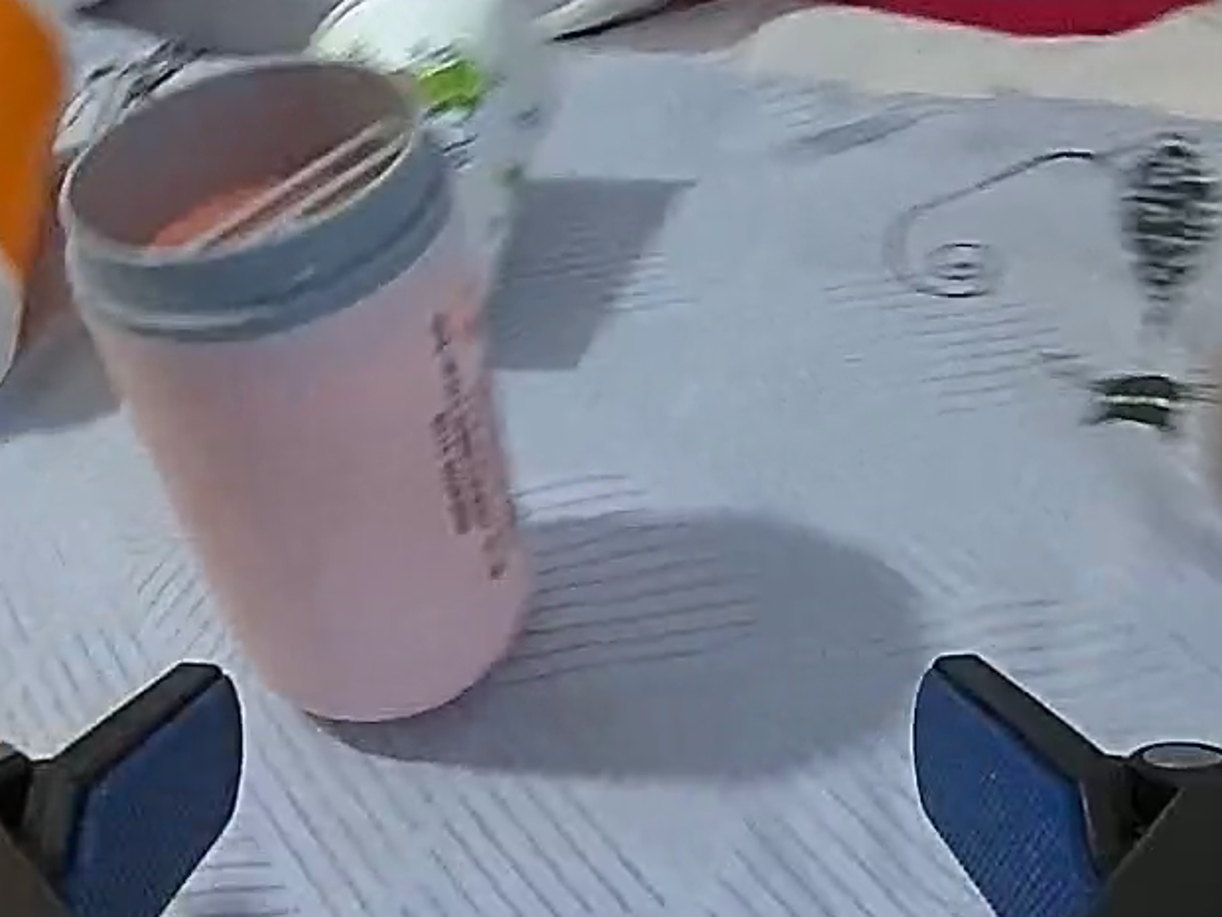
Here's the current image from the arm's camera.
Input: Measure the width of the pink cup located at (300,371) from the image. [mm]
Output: 55
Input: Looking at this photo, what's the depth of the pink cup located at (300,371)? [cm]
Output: 20.5
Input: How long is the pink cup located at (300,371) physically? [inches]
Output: 4.6
